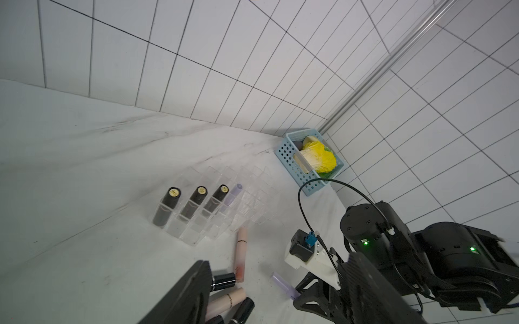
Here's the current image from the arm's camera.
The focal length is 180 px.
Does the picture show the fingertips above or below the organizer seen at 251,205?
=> In the picture, the fingertips are below the organizer seen at 251,205.
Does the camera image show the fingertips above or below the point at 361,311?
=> The fingertips appear above the point at 361,311 in the camera image.
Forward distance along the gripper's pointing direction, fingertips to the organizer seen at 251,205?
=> I'd say 0.289 metres.
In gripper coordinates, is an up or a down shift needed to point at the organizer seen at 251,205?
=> Go down.
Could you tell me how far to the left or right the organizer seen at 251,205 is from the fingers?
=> Around 0.041 metres to the left.
